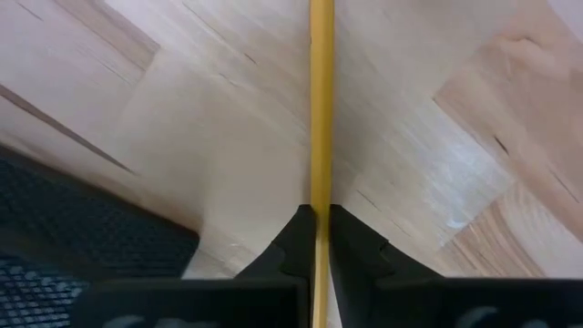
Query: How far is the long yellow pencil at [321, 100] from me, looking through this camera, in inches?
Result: 3.8 in
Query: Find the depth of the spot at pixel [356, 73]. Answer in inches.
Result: 3.8 in
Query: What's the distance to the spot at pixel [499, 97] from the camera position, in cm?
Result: 9.8 cm
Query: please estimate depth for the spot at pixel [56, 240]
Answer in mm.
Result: 83 mm
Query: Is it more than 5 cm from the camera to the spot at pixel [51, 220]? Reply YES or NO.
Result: YES
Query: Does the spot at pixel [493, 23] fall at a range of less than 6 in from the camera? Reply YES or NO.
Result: YES
